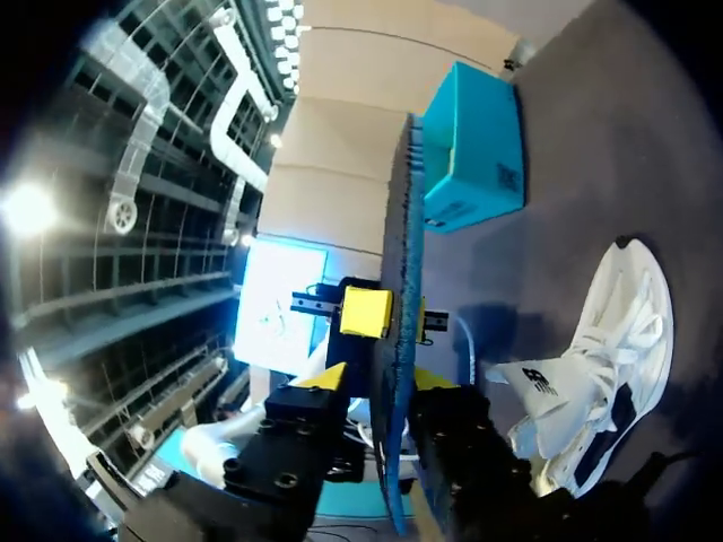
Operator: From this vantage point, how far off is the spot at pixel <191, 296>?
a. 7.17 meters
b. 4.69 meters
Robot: b
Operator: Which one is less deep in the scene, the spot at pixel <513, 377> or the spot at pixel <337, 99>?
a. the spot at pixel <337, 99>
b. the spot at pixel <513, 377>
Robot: b
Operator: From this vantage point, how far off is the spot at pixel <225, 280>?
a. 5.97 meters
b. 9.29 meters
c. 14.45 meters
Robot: a
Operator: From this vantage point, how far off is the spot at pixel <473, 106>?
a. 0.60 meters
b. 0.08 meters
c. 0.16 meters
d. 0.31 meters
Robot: d
